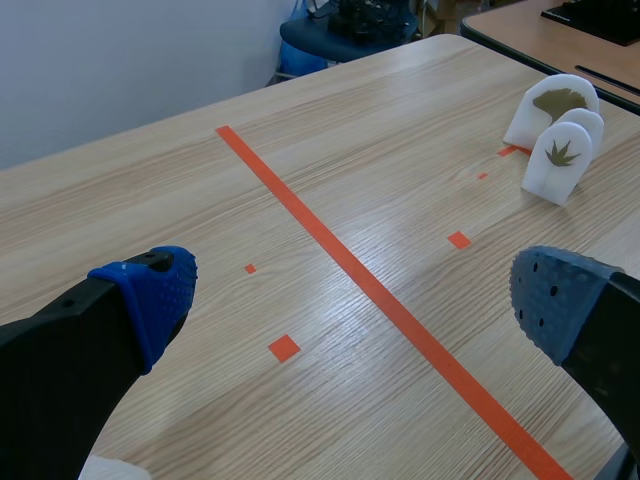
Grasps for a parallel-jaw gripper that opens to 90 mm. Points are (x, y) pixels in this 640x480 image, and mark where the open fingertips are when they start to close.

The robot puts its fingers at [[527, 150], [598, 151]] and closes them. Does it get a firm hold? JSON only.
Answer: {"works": true}

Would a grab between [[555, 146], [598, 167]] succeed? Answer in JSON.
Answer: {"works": false, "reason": "finger_hits_object"}

